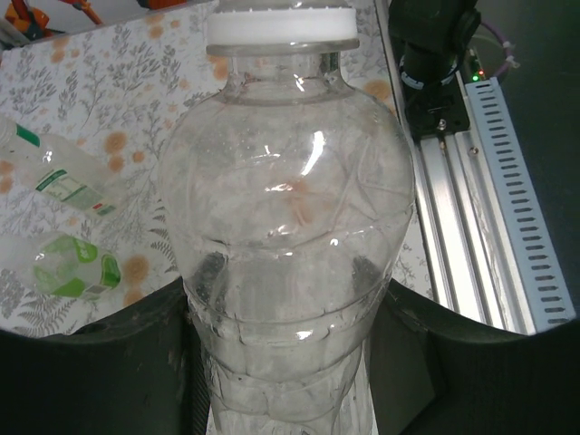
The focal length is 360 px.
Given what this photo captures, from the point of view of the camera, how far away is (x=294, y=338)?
0.075 metres

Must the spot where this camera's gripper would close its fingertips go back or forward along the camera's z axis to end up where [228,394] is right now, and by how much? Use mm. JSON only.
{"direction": "back", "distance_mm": 64}

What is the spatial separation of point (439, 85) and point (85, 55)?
1.998ft

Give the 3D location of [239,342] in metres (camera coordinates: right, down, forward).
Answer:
(-0.010, 0.026, 0.076)

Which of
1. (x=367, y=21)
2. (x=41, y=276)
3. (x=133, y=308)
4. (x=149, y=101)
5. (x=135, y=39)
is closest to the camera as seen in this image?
(x=133, y=308)

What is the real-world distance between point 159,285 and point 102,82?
38.5cm

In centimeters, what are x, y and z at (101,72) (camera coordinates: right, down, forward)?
(-32.4, -25.5, 61.8)

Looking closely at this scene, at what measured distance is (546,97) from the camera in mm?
441

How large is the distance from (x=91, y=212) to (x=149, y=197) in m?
0.078

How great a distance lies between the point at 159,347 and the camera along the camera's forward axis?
2.97 inches

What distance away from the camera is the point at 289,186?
6.8cm

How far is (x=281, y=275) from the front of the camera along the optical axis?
2.74 inches

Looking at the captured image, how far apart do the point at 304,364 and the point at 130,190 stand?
0.507 m

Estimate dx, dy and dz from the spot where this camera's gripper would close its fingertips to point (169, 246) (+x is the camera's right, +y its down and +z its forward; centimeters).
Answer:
(-15.9, 1.9, 32.9)

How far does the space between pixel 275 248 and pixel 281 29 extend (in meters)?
0.042

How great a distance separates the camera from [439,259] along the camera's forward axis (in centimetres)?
40.4

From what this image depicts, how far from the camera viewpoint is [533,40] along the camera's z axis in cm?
47.1

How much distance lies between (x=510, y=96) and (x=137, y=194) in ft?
1.720

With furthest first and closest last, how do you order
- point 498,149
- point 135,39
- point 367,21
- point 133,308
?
point 135,39 > point 367,21 > point 498,149 > point 133,308

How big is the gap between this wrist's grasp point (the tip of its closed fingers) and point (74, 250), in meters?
0.335

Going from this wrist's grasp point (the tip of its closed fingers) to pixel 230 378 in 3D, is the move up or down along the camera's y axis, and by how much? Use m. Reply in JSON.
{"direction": "down", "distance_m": 0.019}

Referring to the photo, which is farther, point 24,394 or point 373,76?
point 373,76

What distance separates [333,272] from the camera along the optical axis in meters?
0.072

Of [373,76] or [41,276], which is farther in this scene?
[373,76]

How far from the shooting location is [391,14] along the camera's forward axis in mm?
380

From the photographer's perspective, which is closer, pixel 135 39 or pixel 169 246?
pixel 169 246

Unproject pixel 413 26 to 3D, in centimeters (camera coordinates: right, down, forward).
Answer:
(13.4, -20.2, 37.1)
